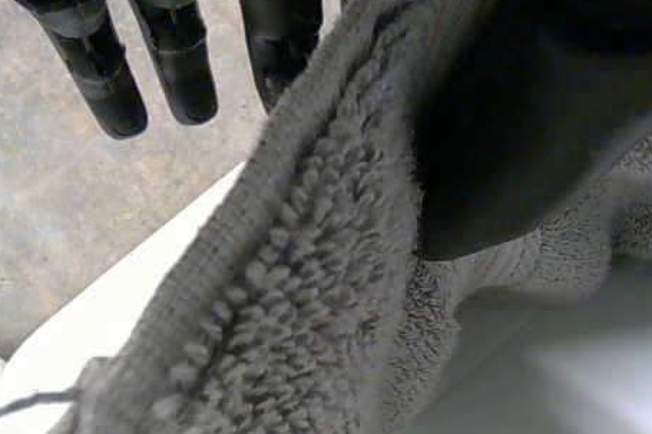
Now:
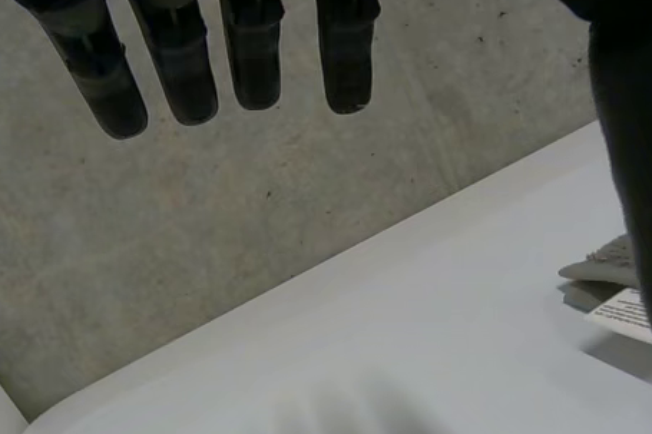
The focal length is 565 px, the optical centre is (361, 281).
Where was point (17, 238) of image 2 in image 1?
out of view
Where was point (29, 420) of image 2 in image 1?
[5, 358]
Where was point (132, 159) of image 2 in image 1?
[32, 85]
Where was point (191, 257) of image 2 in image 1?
[119, 174]
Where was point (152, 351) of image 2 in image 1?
[105, 272]
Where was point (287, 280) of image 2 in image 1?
[218, 179]
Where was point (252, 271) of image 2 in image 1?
[183, 177]
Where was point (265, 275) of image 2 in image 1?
[197, 179]
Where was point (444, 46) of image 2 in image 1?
out of view
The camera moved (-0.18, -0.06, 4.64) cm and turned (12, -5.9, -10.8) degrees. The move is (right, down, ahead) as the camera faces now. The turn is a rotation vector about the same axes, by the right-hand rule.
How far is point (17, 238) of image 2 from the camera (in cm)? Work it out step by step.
Match in image 1: out of view, so can't triangulate
Estimated depth: about 59.6 cm
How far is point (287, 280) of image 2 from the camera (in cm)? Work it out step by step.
Match in image 1: (218, 179)
Lens distortion: small
Corrected for the turn = (218, 179) rotated by (-12, 5.9, 10.8) degrees = (290, 280)
Parallax in x = 290 - 287 = 3 px, too small to triangulate
Estimated depth: about 67.0 cm
